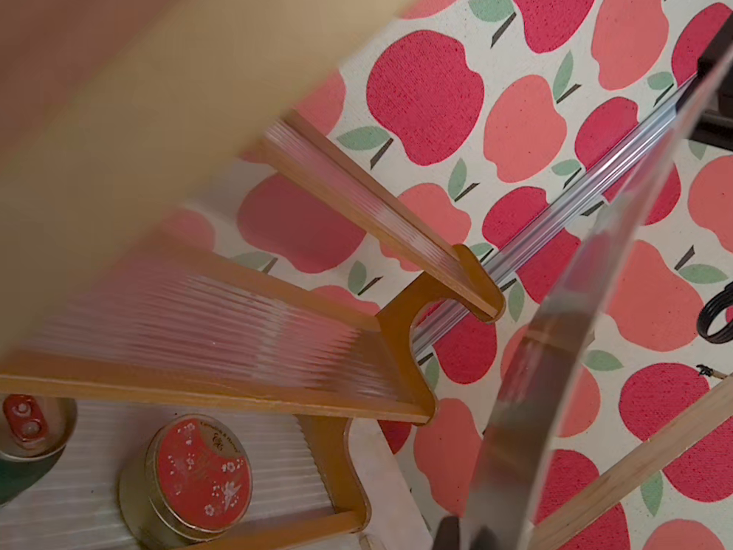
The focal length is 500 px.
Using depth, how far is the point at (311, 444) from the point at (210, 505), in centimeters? Roughly 22.7 cm.
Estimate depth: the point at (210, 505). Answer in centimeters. That's 44.3 cm.
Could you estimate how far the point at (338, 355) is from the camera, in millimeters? It's 522 mm away.
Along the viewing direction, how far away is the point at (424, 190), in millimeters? The point at (424, 190) sits about 689 mm away.
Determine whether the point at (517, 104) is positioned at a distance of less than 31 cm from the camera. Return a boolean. False
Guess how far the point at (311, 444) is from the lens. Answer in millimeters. About 661 mm.
